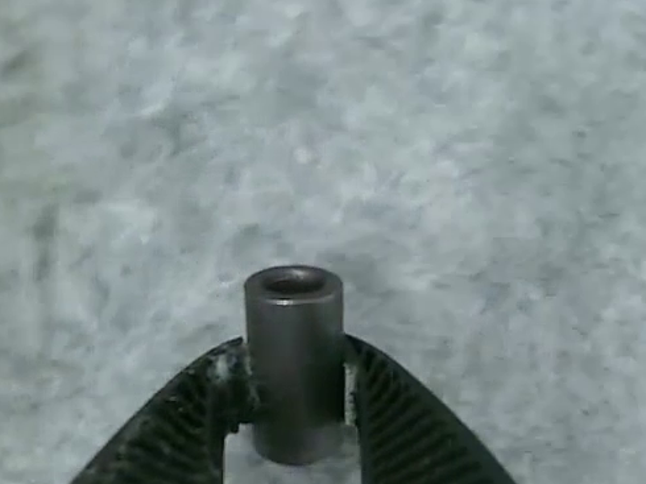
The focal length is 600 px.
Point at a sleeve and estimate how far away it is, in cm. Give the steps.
Pixel: (294, 348)
Edge pixels: (293, 265), (299, 464)
Size in the image = √((299 - 293)² + (464 - 265)²) = 199 px
Physical size ≈ 3.9 cm
Depth = focal length · physical size / size in the image = 600 · 3.9 / 199 = 11.8 cm
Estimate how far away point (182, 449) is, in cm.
9.4
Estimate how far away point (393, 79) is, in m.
0.15
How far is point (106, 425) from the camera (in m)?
0.13
